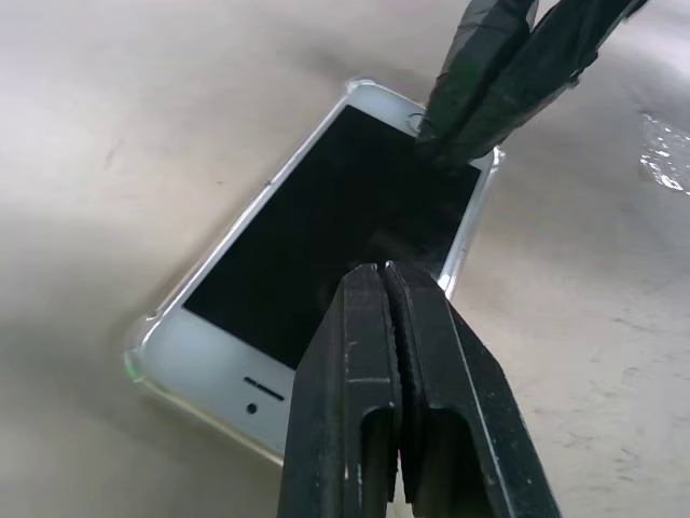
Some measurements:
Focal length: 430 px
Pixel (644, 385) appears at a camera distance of 0.113 m.
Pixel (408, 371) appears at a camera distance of 0.061 m.
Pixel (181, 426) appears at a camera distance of 0.087 m.
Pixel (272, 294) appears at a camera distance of 0.105 m.
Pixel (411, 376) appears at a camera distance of 0.061 m.
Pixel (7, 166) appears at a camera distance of 0.111 m.
